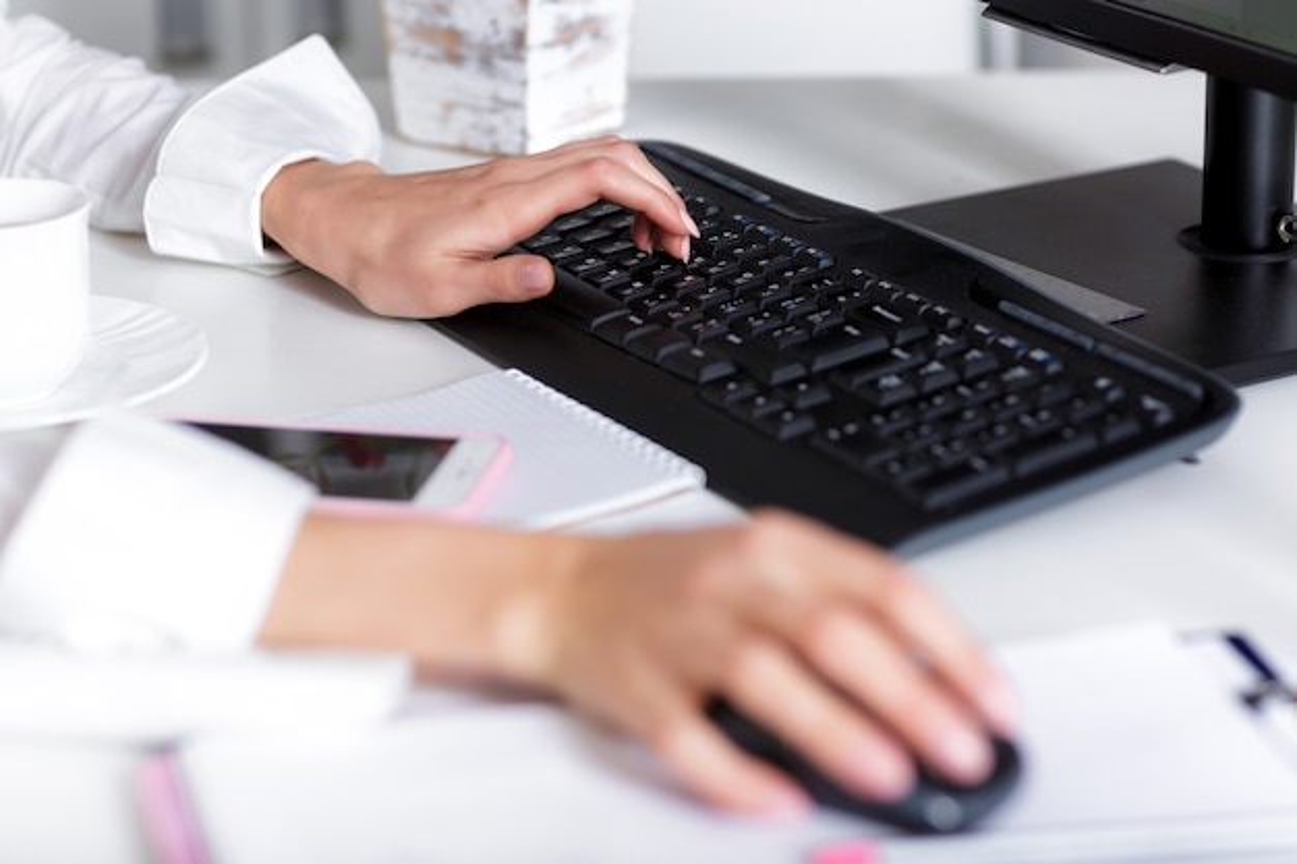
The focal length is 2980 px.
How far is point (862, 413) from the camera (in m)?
1.18
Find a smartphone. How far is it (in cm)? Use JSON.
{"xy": [378, 463], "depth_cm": 116.0}
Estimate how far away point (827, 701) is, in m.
0.94
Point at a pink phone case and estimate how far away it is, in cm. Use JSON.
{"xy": [376, 504], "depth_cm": 112.4}
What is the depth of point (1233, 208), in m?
1.45
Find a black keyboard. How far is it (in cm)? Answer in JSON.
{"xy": [844, 361], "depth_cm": 122.9}
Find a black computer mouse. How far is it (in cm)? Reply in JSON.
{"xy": [900, 813], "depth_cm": 94.0}
